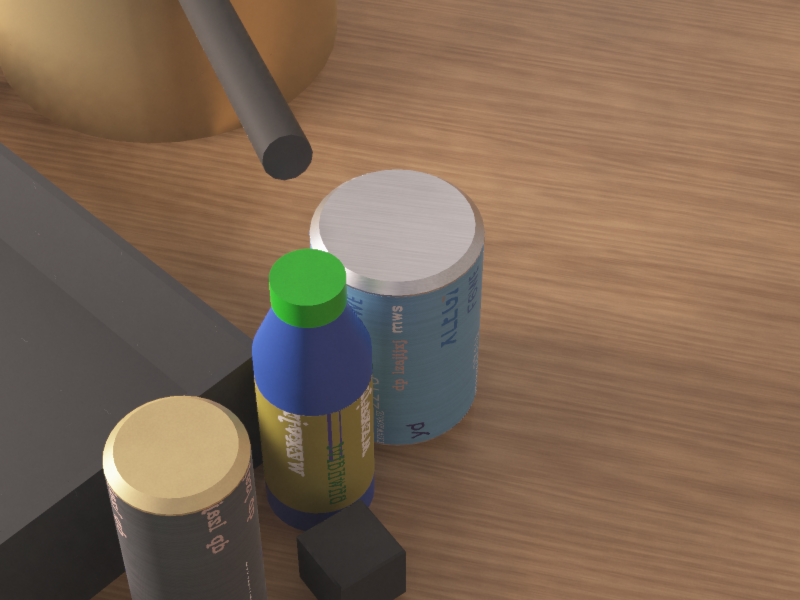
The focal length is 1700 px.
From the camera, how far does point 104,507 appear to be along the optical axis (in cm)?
69.3

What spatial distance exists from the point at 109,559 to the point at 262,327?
0.125 m

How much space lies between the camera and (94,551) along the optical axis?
27.77 inches

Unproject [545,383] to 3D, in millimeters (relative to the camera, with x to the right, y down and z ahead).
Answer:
(68, 39, 801)

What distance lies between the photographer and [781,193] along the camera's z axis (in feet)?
2.906

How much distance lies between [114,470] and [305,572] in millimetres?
141

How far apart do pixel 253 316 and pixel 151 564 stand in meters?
0.225

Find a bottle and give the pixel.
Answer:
(313,392)

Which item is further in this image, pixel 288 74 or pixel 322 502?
pixel 288 74

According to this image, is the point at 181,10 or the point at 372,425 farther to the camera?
the point at 181,10

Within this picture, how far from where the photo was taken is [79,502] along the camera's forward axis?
677mm

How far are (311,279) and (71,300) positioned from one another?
21.6 cm

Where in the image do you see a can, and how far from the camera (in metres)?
(411, 294), 0.696 metres

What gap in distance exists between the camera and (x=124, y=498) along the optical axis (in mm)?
599

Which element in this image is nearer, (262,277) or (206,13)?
(206,13)

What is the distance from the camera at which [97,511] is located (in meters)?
0.691

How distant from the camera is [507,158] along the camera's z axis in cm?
90.4

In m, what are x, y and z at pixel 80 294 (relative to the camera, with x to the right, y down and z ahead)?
(-0.154, -0.003, 0.824)

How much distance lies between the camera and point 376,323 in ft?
2.331
